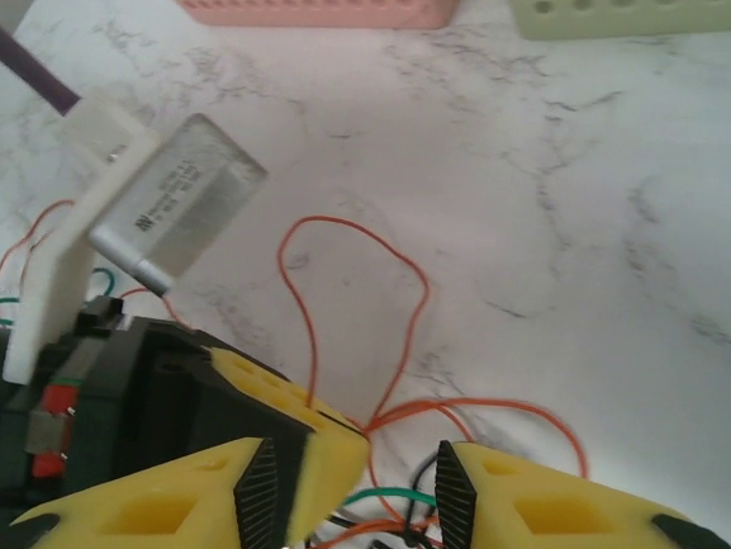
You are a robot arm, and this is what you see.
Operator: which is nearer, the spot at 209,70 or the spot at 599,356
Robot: the spot at 599,356
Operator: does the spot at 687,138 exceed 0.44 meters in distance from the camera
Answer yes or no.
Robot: no
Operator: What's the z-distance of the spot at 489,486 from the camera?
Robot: 0.072 meters
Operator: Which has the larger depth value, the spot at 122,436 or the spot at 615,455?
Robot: the spot at 615,455
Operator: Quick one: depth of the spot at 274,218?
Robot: 0.265 meters
